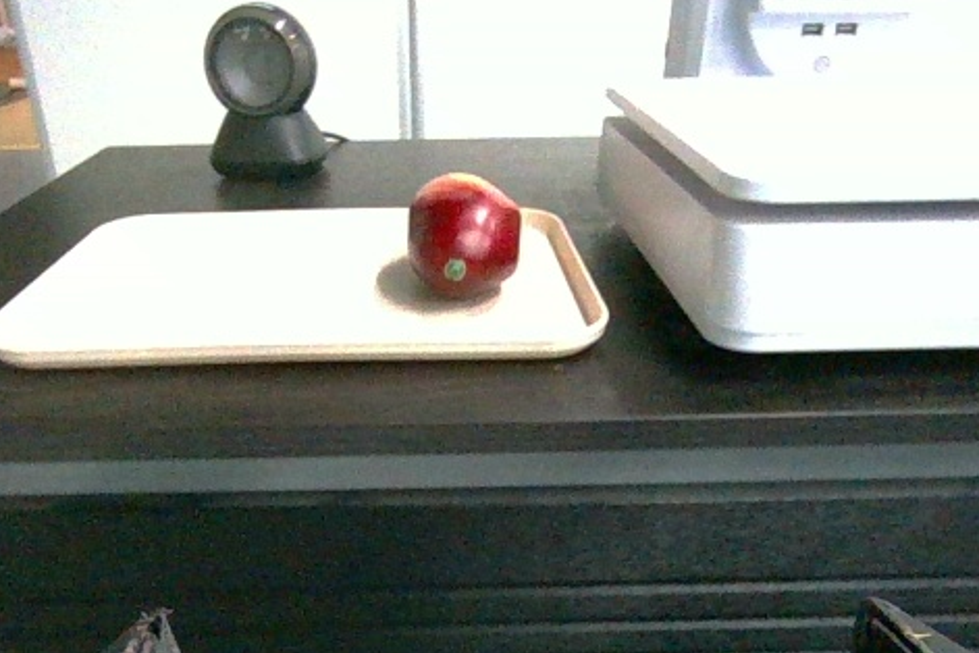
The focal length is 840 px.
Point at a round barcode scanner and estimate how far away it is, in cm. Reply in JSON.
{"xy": [267, 86], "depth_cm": 68.9}
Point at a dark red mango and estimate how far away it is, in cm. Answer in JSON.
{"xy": [462, 240], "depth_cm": 42.2}
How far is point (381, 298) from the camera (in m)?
0.458
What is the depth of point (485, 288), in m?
0.437
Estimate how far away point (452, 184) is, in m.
0.447
